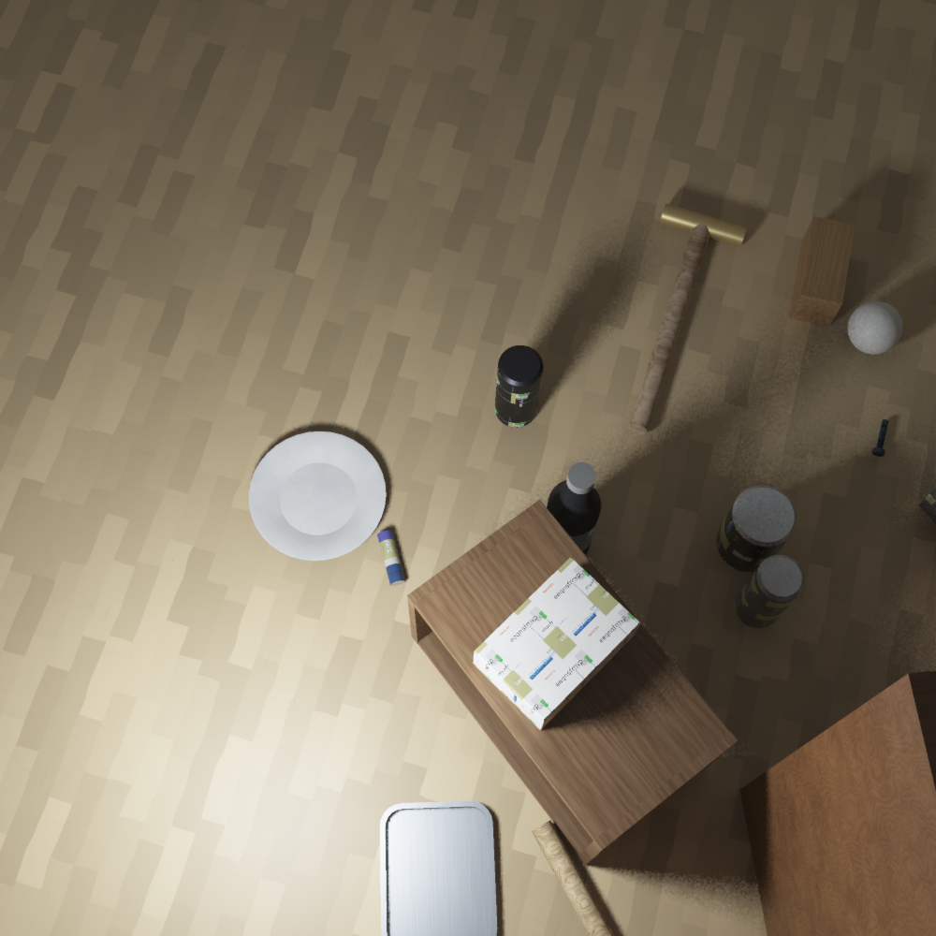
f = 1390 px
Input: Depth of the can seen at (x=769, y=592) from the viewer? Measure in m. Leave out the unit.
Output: 1.52
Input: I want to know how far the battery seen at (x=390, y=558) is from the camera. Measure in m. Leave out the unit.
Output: 1.65
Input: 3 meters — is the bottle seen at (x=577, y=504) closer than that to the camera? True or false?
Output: True.
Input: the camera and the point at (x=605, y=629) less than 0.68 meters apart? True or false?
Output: False.
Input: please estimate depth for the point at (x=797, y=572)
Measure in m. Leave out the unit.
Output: 1.53
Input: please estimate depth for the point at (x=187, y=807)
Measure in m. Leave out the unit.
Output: 1.56
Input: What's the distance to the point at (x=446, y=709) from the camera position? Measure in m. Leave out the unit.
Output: 1.61
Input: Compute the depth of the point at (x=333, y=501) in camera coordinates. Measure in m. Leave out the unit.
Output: 1.69
